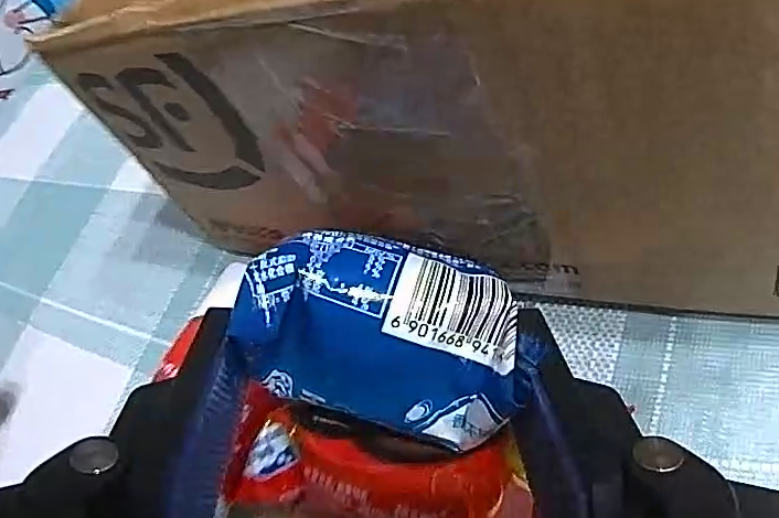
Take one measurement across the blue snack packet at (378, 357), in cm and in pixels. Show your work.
Actual size: about 3.4 cm
Opposite edges: (361, 419), (411, 247)
Size in the image = sqrt((411 - 361)^2 + (419 - 247)^2) = 179 px
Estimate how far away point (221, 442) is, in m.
0.097
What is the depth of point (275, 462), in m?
0.132
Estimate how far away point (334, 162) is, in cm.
15.9
